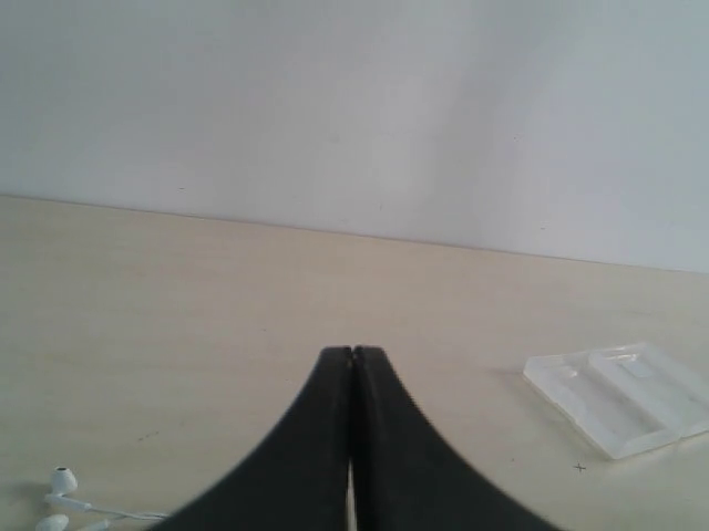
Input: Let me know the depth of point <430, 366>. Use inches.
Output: 19.5
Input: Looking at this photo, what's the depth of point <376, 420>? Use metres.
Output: 0.086
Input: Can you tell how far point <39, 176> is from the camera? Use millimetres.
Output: 622
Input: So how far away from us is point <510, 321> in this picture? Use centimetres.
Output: 60.0
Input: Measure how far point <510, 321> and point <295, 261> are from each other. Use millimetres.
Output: 249
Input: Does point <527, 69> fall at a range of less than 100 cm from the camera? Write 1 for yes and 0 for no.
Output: 1
